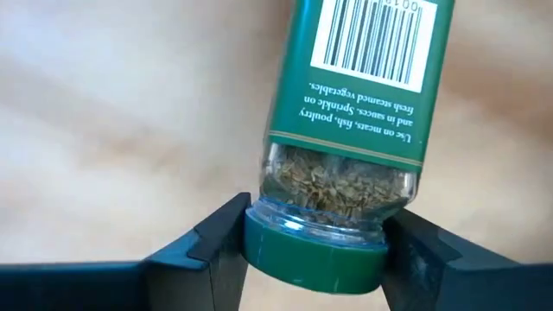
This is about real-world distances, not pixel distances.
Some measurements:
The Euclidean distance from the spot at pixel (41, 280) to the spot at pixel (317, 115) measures 2.3 inches.
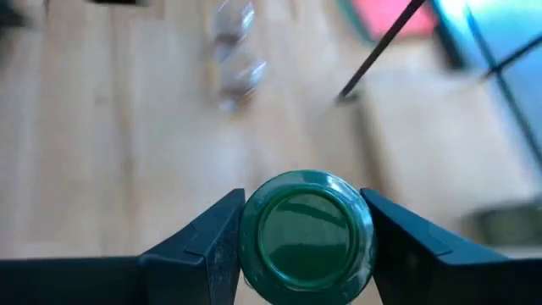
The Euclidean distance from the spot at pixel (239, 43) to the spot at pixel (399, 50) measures 9.4 inches.
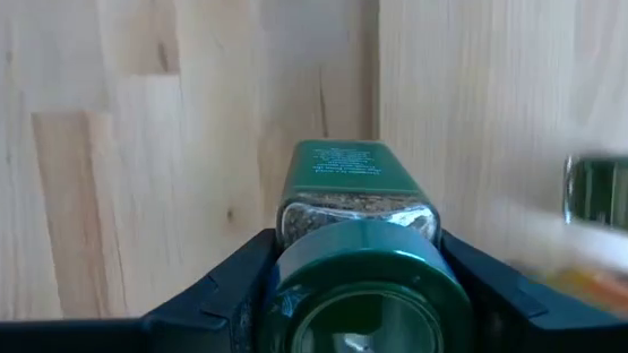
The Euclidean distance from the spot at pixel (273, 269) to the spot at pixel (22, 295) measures 9.3 inches.
